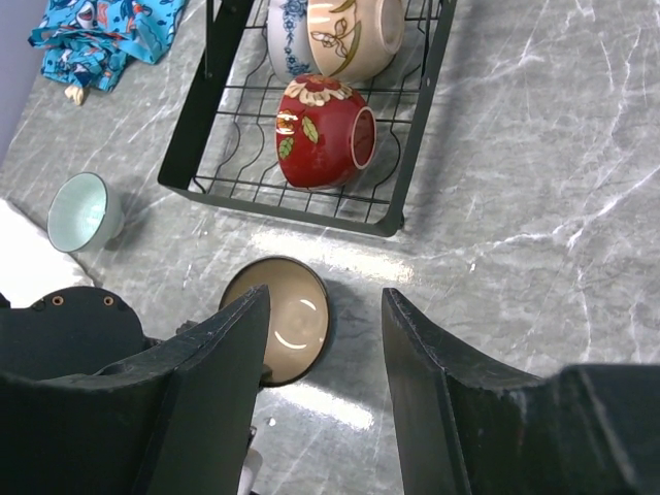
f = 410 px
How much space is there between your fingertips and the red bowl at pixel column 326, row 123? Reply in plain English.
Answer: From the fingertips, the distance to the red bowl at pixel column 326, row 123 comes to 10 inches.
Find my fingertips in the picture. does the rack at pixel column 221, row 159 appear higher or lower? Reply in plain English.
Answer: In the picture, the rack at pixel column 221, row 159 appears higher than the fingertips.
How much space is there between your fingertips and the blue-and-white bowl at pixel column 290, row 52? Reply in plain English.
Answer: From the fingertips, the distance to the blue-and-white bowl at pixel column 290, row 52 comes to 14 inches.
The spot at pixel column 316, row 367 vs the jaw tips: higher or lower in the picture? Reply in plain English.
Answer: In the picture, the spot at pixel column 316, row 367 appears lower than the jaw tips.
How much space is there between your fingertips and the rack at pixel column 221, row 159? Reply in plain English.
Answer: From the fingertips, the distance to the rack at pixel column 221, row 159 comes to 17 inches.
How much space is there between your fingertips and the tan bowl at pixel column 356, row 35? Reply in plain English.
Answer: From the fingertips, the distance to the tan bowl at pixel column 356, row 35 comes to 13 inches.
